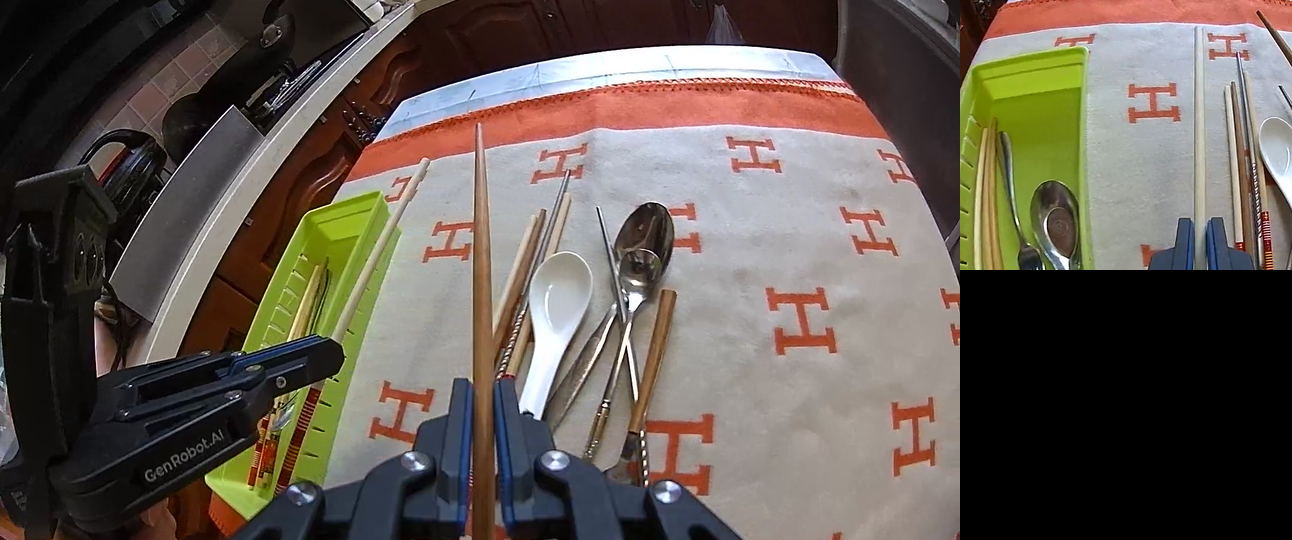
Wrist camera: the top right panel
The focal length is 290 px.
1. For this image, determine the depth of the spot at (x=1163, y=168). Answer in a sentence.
Seen from the camera, the spot at (x=1163, y=168) lies at a depth of 9.1 in.
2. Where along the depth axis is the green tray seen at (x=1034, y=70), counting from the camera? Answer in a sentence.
Relative to the camera, the green tray seen at (x=1034, y=70) sits at a depth of 10.1 in.
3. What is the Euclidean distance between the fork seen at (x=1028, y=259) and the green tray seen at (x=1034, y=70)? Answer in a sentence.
The fork seen at (x=1028, y=259) and the green tray seen at (x=1034, y=70) sit about 6.3 in from each other.
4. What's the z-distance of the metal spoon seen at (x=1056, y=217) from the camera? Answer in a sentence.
The metal spoon seen at (x=1056, y=217) sits 8.1 in from the camera.
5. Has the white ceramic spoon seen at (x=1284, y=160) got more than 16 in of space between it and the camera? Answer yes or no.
No
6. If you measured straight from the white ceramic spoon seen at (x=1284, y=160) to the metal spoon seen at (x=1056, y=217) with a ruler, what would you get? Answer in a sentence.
In the real scene, the white ceramic spoon seen at (x=1284, y=160) and the metal spoon seen at (x=1056, y=217) are separated by 7.5 in, point to point.
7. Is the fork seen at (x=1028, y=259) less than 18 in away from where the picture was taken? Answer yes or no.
Yes
